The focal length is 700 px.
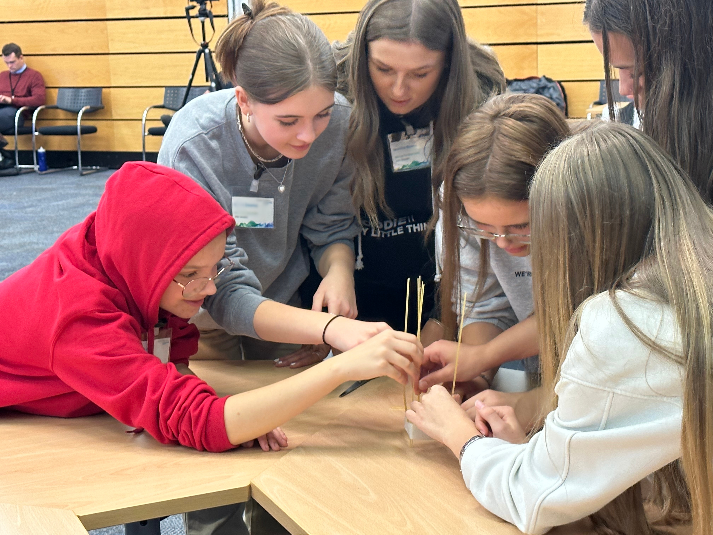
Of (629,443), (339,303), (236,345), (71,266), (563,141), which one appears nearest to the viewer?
(629,443)

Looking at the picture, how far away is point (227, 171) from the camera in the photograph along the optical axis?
62.9 inches

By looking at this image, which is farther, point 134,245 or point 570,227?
point 134,245

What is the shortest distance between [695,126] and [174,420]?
1.04 m

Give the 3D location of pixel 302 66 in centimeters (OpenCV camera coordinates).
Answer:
(-11, -41, 144)

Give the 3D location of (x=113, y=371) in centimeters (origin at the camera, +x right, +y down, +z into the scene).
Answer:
(-41, 18, 119)

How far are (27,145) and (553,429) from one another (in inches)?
362

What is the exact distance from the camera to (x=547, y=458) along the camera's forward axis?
93 centimetres

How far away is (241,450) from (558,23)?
598cm

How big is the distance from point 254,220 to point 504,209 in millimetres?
599

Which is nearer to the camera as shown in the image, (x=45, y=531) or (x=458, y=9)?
(x=45, y=531)

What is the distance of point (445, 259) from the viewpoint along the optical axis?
1.52 m

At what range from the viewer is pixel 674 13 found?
1220mm

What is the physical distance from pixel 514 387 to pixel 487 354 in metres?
0.13

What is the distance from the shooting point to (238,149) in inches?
62.8

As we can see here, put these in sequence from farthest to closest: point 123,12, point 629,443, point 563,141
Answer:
point 123,12 → point 563,141 → point 629,443

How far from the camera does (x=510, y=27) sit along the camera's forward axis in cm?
645

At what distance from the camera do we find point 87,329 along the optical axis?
1.20 meters

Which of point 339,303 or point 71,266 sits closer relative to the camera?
point 71,266

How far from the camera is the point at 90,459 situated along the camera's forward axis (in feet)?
3.84

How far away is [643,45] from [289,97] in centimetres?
68

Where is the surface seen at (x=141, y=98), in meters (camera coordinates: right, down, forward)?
(-2.54, -1.99, 8.32)

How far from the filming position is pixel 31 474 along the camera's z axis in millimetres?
1121
